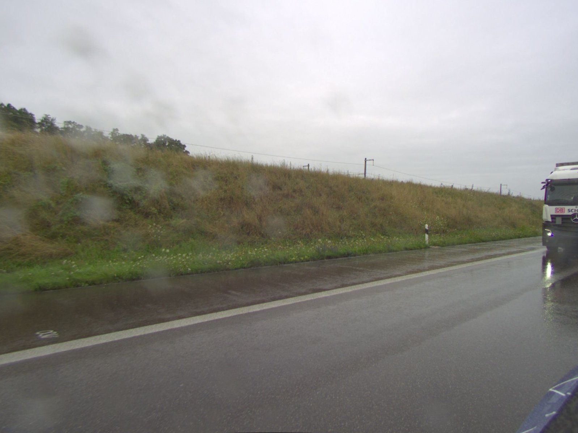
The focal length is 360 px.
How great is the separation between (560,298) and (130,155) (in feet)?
63.2

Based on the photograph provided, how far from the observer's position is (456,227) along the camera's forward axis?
90.5 ft

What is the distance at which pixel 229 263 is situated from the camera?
9.70m

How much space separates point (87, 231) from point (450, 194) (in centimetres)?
3214

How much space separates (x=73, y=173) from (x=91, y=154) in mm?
1596

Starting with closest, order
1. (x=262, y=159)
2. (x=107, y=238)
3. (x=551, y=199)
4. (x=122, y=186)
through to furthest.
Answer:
(x=107, y=238), (x=122, y=186), (x=551, y=199), (x=262, y=159)

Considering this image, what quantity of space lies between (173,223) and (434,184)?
30.0 metres

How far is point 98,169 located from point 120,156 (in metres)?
1.58

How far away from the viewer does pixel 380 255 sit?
1484 centimetres

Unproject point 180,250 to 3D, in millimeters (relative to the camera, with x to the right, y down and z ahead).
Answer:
(-3572, 1094, 11715)

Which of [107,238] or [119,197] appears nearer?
[107,238]

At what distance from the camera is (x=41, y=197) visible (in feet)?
35.7

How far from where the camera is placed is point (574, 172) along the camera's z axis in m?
15.8

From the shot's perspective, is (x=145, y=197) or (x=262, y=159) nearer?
(x=145, y=197)

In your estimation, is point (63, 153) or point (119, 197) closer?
point (119, 197)

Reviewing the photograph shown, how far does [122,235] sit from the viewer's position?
11.3 meters

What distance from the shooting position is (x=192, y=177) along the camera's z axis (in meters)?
16.1

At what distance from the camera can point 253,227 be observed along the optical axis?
14.8m

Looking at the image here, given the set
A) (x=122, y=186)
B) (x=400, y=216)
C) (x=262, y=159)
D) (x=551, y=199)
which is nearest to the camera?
(x=122, y=186)

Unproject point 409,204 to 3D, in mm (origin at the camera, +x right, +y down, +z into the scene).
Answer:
(8495, -835, 25829)

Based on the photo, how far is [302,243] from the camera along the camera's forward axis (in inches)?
526

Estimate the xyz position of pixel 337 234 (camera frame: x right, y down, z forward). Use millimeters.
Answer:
(2418, 855, 18045)

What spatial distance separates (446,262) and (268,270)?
18.2 ft
